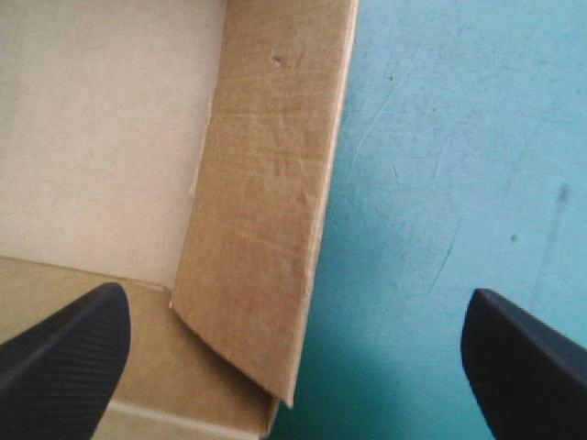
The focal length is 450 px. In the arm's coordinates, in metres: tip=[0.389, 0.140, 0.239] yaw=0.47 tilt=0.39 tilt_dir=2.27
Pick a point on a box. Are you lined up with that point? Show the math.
Box: pixel (116, 87)
Spot straight below the gripper: (316, 256)
Gap right in the image ≈ -0.122 m
Gap up in the image ≈ 0.100 m
Image right, in the arm's axes = (cos(yaw), sin(yaw)) = (cos(0.47), sin(0.47)) = (0.892, 0.453)
Image up, in the arm's axes = (-sin(yaw), cos(yaw)) = (-0.453, 0.892)
Move = gap right · image right + gap up · image up = -0.122 · (0.892, 0.453) + 0.100 · (-0.453, 0.892) = (-0.154, 0.034) m
Target = tip + move = (0.389, 0.140) + (-0.154, 0.034) = (0.235, 0.174) m
Length of the move = √((-0.154)² + 0.034²) = 0.158 m
Lined up (within 0.02 m)? 0.158 ≥ 0.02, so no
